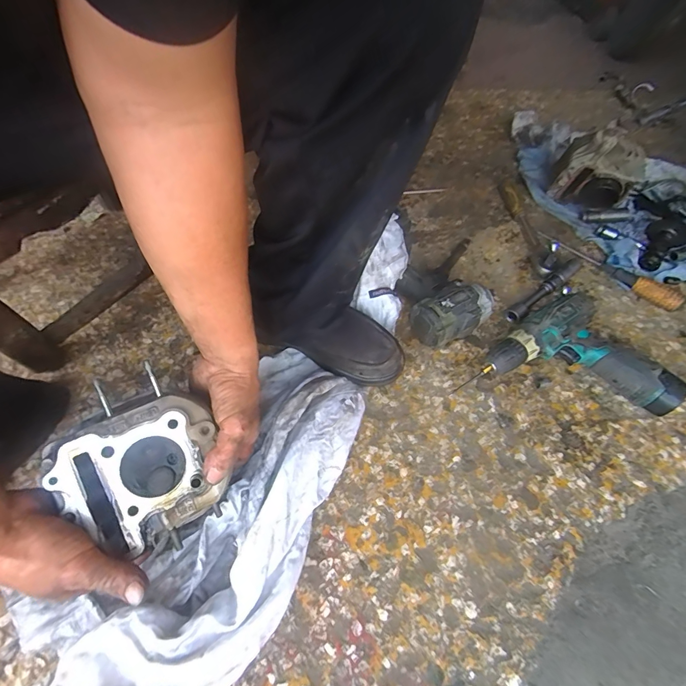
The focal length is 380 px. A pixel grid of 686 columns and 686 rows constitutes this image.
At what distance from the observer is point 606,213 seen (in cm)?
70.3

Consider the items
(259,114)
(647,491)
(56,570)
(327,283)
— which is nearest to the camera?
(259,114)

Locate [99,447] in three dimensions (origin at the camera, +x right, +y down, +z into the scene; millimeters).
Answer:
(-206, 89, 324)

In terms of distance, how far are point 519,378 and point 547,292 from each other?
16.3 cm

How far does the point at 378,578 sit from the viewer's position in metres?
0.402

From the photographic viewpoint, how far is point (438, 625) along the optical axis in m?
0.379

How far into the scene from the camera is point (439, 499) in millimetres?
447

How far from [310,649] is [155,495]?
0.695 ft

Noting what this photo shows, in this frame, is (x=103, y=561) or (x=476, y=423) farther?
(x=476, y=423)

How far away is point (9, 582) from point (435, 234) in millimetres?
693

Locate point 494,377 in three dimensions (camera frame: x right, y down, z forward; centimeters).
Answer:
(21.1, 4.8, 53.3)

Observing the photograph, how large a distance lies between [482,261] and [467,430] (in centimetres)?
31.7

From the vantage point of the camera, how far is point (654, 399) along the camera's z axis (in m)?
0.488

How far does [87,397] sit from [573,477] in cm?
62.4

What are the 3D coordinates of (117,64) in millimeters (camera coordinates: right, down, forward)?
(-116, -144, 198)

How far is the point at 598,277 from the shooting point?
0.643 meters

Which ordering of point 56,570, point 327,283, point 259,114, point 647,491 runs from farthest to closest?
point 647,491
point 327,283
point 56,570
point 259,114

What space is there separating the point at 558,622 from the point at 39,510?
19.05 inches

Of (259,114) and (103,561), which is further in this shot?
(103,561)

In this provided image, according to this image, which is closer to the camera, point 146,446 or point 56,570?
point 56,570

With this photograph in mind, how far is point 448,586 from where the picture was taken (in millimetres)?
398

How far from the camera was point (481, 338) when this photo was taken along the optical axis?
57.6 centimetres

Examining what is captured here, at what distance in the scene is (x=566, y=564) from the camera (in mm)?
411
